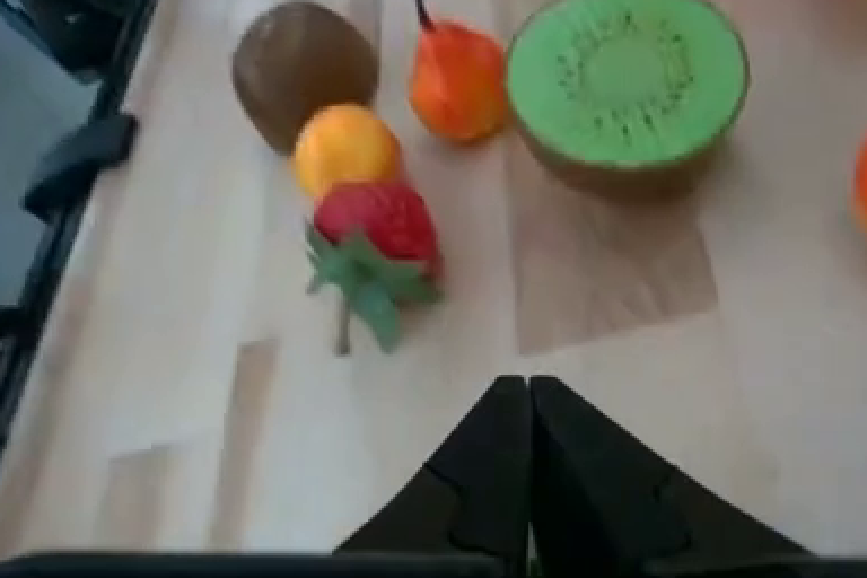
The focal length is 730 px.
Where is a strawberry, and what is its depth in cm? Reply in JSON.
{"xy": [375, 256], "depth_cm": 17.4}
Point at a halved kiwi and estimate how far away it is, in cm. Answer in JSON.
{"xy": [626, 55], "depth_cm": 15.7}
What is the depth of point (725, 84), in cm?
15.1
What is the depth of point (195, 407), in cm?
21.1
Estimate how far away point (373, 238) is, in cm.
17.6
